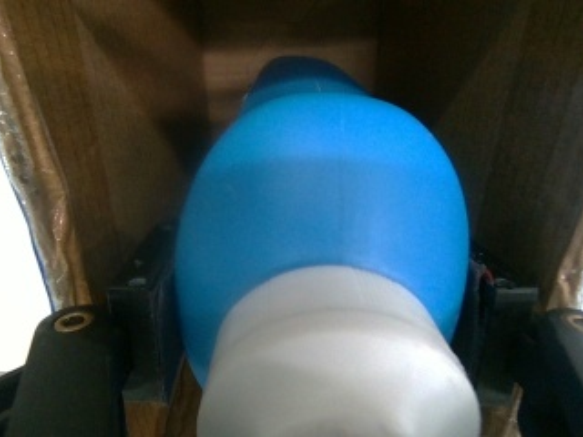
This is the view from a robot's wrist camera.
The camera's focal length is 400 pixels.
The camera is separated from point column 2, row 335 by 0.30 m.
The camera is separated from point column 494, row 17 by 0.08 m.
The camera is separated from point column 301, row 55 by 0.21 m.
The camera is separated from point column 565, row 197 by 0.07 m.
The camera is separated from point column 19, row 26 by 0.06 m.
